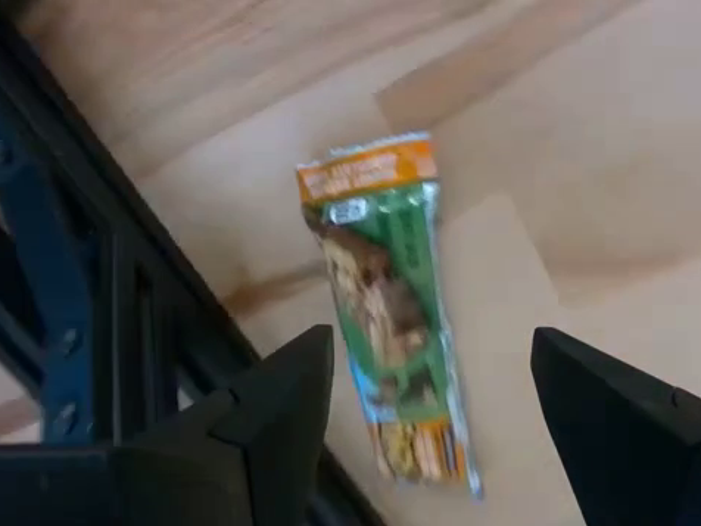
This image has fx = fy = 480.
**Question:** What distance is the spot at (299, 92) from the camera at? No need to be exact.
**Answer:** It's 14 centimetres away.

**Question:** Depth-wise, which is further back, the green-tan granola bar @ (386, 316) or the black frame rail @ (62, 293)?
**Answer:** That's the green-tan granola bar.

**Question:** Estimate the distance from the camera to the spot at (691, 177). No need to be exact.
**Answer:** The camera is 13 centimetres from the spot at (691, 177).

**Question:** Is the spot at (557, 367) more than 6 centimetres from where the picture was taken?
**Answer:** Yep

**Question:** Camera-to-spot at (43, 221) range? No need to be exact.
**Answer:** It's about 14 centimetres away.

